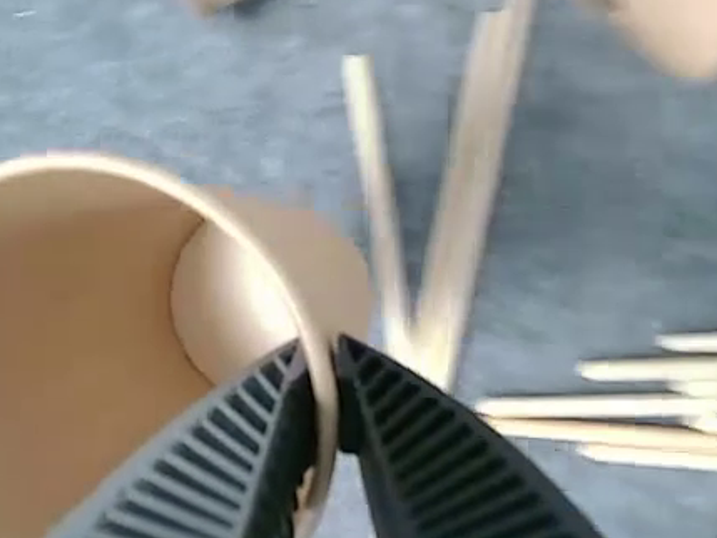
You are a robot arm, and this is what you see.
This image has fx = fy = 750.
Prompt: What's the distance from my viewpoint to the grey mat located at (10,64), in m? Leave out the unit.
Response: 0.315

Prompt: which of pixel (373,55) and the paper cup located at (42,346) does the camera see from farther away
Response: pixel (373,55)

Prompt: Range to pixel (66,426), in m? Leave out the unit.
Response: 0.175

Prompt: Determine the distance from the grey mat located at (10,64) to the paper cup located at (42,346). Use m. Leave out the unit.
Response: 0.187

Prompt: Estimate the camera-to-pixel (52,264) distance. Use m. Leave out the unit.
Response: 0.170

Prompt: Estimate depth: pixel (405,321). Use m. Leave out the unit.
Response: 0.257

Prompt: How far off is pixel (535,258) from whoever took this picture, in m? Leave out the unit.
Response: 0.238

